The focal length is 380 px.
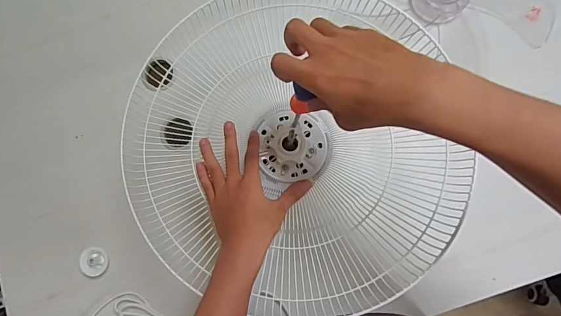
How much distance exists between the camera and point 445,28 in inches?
28.37

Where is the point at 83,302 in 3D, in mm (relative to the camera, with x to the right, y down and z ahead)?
(-349, 256, 644)

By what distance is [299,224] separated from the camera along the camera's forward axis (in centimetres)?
53.5

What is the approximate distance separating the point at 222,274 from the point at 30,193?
0.454 m

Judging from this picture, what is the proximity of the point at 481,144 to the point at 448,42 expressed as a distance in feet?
1.552

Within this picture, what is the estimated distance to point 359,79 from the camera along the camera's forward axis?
1.078 feet

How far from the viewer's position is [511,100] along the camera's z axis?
303 millimetres

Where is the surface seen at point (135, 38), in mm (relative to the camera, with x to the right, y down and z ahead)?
(-281, -231, 713)

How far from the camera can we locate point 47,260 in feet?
2.141

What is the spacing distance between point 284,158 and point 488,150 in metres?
0.263

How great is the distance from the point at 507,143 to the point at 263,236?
0.868ft

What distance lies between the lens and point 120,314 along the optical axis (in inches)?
23.97

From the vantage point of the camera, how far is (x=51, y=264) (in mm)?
653

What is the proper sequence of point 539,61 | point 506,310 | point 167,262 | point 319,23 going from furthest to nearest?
point 506,310 → point 539,61 → point 167,262 → point 319,23

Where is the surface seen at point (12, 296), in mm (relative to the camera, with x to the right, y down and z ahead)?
(-478, 247, 637)

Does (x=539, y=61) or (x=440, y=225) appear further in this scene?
(x=539, y=61)

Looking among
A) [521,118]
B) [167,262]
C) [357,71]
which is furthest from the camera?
[167,262]

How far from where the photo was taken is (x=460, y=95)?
30.3 cm

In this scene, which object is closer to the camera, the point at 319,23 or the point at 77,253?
the point at 319,23

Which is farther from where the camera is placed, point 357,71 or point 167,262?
point 167,262

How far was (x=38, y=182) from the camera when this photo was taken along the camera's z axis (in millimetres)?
662

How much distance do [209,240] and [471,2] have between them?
1.991 feet

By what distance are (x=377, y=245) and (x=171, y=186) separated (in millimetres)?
288
